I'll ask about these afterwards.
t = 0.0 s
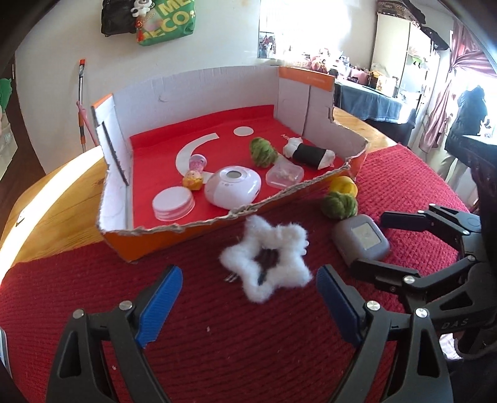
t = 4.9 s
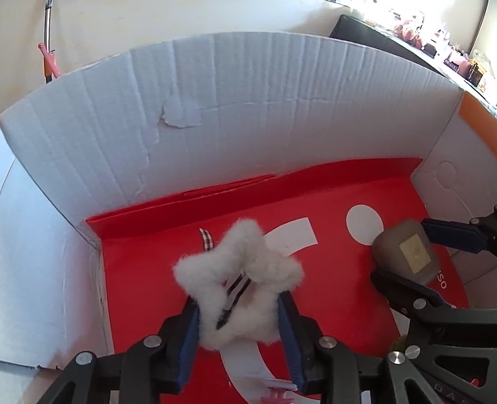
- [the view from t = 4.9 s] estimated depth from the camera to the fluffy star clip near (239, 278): 12.0 cm
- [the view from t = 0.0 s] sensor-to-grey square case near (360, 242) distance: 13.7 cm
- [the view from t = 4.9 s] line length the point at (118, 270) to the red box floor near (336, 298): 13.4 cm
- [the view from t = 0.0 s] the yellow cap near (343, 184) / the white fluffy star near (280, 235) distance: 9.4 cm
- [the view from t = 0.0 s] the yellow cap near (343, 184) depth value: 17.4 cm
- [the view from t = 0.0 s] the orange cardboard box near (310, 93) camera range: 23.1 cm
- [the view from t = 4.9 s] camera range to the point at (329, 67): 9.8 cm
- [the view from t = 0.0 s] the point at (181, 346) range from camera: 10.1 cm
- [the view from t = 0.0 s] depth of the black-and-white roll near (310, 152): 20.8 cm
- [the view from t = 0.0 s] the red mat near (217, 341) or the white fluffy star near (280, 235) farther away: the white fluffy star
